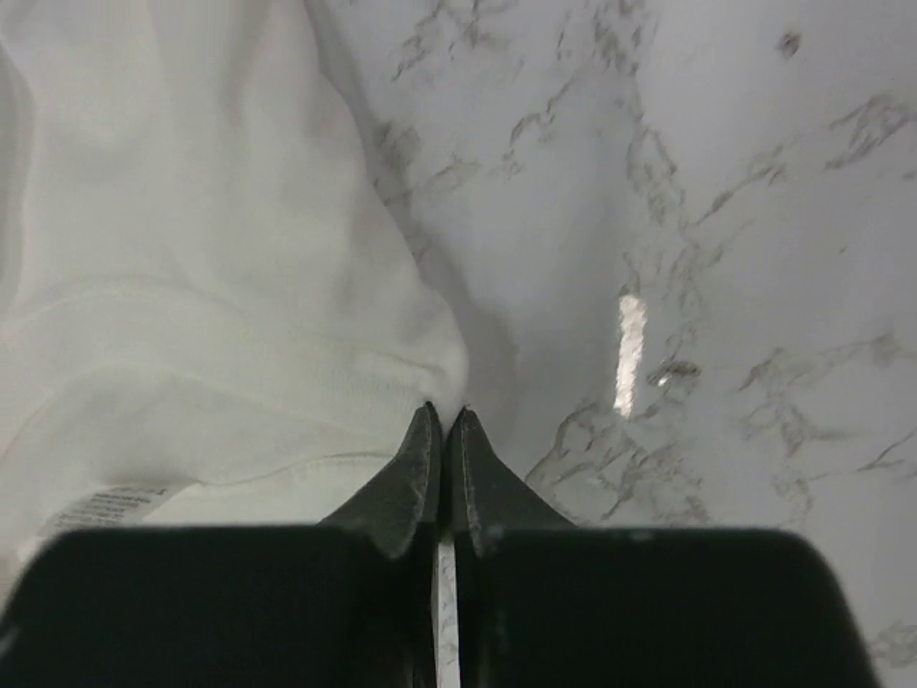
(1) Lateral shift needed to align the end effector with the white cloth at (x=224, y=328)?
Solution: 7 centimetres to the left
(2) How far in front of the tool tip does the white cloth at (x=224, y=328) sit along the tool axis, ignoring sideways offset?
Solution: 3 centimetres
